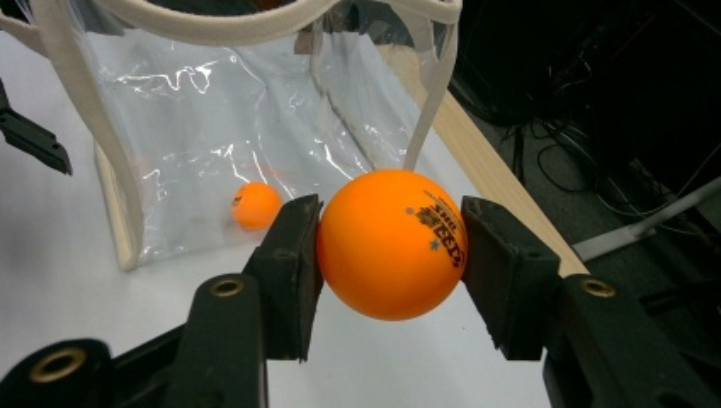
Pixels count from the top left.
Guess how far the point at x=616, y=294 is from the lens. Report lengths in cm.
6.6 centimeters.
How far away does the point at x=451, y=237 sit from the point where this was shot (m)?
0.088 meters.
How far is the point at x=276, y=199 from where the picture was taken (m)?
0.296 meters.
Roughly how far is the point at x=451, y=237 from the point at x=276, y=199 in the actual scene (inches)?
8.9 inches.
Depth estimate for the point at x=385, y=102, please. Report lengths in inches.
17.9 inches.
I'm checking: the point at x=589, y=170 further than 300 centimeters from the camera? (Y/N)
N.
